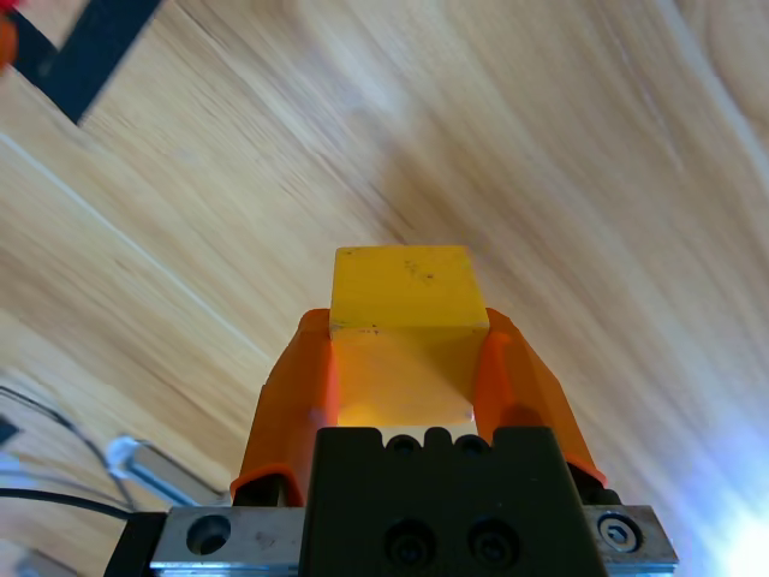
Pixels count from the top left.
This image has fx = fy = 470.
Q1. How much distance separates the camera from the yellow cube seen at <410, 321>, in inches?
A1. 4.7 inches.

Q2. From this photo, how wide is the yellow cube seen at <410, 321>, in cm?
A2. 3.9 centimeters.

